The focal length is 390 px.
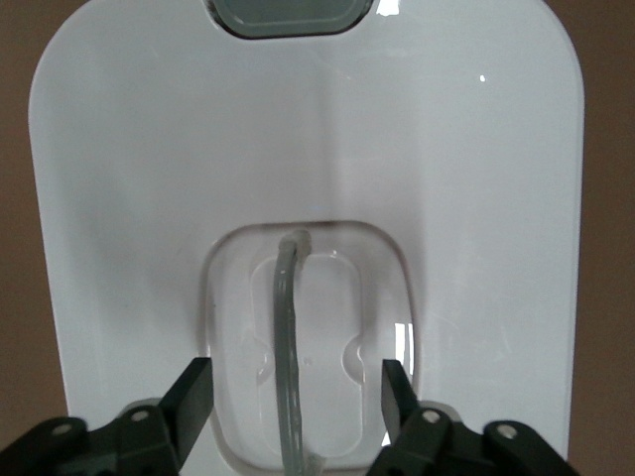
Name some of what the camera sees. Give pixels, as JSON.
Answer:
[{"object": "clear handle", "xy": [288, 336]}]

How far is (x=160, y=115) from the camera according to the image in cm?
15.5

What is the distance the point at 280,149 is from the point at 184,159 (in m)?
0.040

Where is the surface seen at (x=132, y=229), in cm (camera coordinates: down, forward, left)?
(-0.5, 16.4, 8.0)

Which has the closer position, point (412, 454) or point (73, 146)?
point (412, 454)

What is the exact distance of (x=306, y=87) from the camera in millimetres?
151

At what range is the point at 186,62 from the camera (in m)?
0.151

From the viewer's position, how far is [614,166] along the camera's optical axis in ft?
0.507

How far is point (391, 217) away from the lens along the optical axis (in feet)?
0.519

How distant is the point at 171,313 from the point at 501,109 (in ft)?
0.530

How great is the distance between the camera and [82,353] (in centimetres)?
17.4

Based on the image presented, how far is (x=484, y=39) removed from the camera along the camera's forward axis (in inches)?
5.75

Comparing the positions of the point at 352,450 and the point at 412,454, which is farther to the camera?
the point at 352,450

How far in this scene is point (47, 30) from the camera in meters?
0.154

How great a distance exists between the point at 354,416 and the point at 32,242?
0.164 metres

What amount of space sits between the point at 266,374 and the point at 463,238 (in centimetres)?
10.4

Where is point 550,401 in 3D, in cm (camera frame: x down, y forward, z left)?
(7.0, 16.8, -10.1)

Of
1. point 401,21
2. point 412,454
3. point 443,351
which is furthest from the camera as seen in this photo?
point 443,351
